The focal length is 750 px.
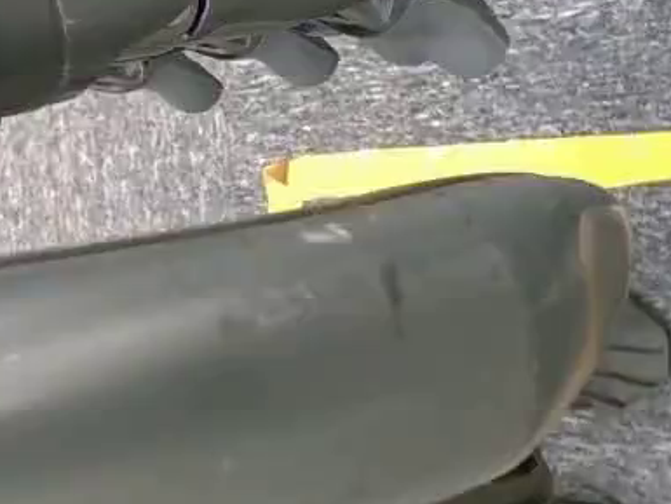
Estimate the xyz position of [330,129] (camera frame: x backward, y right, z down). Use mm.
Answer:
(-732, -7, -119)

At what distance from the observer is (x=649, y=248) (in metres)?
0.593

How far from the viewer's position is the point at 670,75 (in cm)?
57.6

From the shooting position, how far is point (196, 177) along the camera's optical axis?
32.60 inches

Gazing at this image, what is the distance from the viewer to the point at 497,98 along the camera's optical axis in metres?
0.644

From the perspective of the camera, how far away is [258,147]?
30.64 inches

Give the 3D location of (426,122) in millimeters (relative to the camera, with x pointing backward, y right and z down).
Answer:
(-680, 80, -117)

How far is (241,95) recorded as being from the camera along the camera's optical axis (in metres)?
0.779

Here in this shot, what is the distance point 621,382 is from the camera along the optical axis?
60.5 centimetres

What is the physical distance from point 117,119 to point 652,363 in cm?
63.0

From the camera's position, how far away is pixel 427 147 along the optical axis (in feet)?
2.231

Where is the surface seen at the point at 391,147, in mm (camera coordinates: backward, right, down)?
(-698, 50, -97)

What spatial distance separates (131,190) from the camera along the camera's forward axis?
2.900 ft

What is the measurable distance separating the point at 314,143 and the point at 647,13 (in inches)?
12.42
